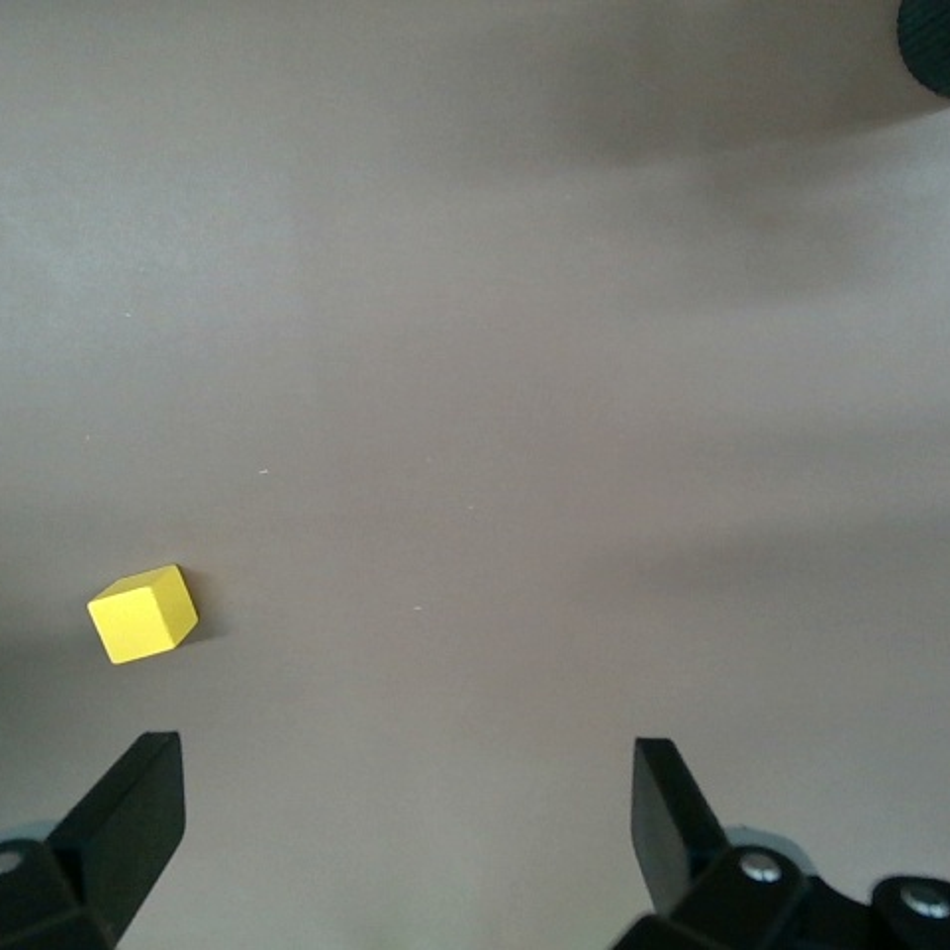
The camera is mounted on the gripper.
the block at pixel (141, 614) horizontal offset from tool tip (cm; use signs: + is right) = -20.9
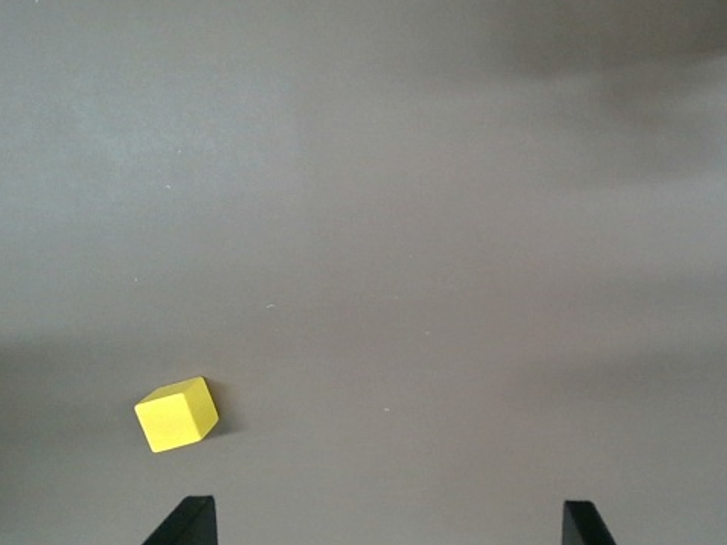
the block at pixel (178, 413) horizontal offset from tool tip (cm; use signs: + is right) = -21.6
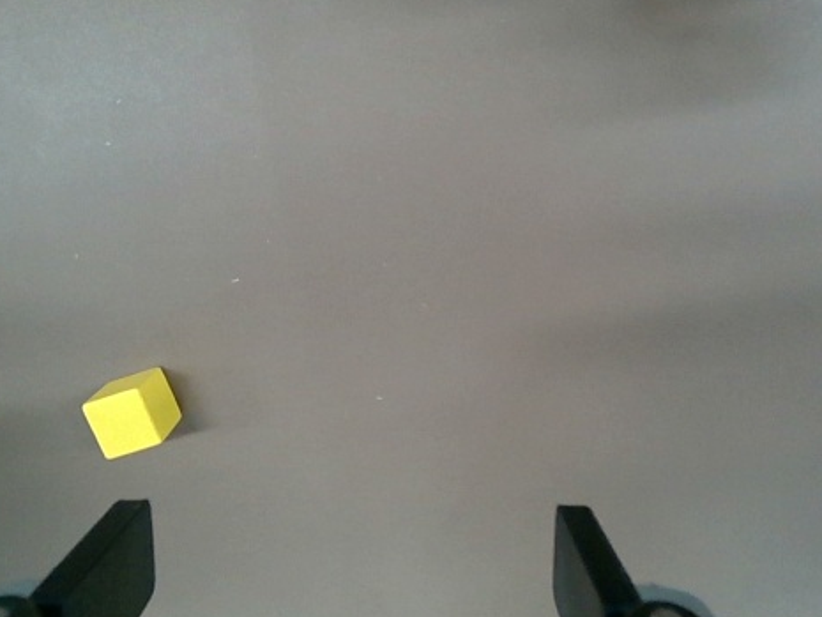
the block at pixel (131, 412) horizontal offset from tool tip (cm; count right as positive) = -19.4
